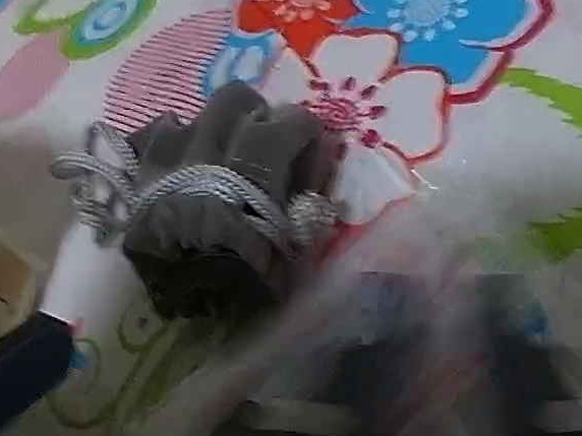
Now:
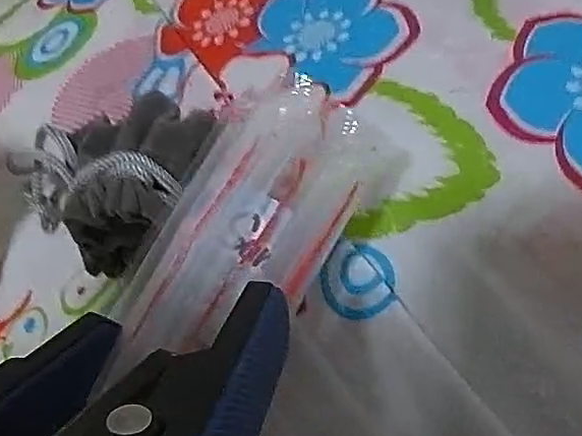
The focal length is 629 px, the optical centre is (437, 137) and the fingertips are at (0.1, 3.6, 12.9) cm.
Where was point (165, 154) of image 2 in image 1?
[256, 166]
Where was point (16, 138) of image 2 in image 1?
[64, 133]
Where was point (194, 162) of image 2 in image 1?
[293, 176]
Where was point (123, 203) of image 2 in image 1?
[204, 233]
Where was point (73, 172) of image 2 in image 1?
[134, 185]
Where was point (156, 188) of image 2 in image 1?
[246, 212]
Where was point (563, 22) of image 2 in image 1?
out of view
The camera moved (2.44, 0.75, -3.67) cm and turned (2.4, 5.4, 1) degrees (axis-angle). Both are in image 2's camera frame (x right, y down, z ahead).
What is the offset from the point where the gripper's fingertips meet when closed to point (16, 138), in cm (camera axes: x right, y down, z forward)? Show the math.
In image 1: (64, 133)
Lens distortion: too large to triangulate
Depth by eye ~ 23.0 cm
Right of the camera ~ -18.4 cm
Down from the camera ~ 0.0 cm
Offset = (right, down, depth) - fingertips = (-18.4, 0.0, 23.0) - (0.1, 3.6, 12.9) = (-18.5, -3.6, 10.1) cm
Would closing now pinch that exact spot? no
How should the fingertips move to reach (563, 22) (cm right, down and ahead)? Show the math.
In image 1: out of view, so can't triangulate
Depth by eye ~ 22.7 cm
Right of the camera ~ 4.7 cm
Down from the camera ~ -4.3 cm
Offset = (right, down, depth) - fingertips = (4.7, -4.3, 22.7) - (0.1, 3.6, 12.9) = (4.6, -7.9, 9.8) cm
Would closing now pinch that exact spot? no
